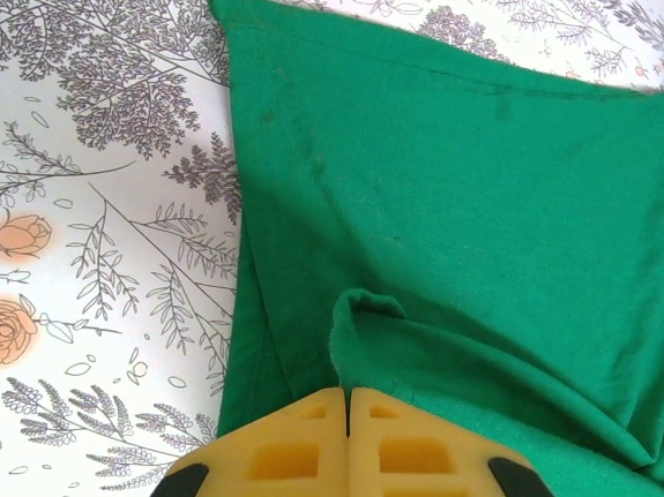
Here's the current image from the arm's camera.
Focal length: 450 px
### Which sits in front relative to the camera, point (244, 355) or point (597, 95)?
point (244, 355)

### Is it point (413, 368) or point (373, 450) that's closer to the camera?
point (373, 450)

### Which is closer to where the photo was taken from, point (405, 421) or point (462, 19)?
point (405, 421)

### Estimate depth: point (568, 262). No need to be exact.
29 centimeters

